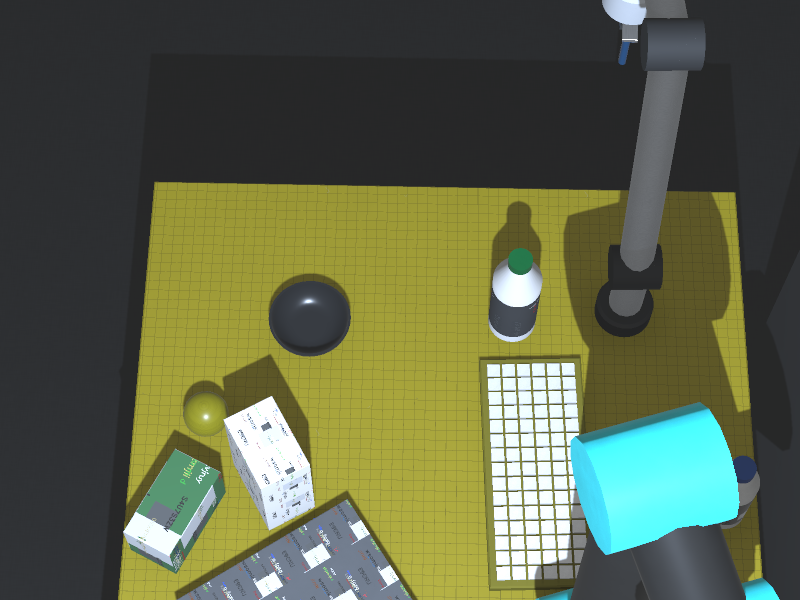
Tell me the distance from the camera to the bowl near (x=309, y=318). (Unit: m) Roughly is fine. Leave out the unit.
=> 2.3
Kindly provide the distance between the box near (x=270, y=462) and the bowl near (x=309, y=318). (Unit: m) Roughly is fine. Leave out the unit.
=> 0.3
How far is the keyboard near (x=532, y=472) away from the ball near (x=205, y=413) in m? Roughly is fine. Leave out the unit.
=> 0.4
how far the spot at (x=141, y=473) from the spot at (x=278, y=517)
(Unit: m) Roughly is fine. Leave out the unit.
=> 0.2
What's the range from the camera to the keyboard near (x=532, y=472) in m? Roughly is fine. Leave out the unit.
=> 2.2
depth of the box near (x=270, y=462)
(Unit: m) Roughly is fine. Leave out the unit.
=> 2.1
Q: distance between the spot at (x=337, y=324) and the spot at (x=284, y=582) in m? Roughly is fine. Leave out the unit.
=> 0.4
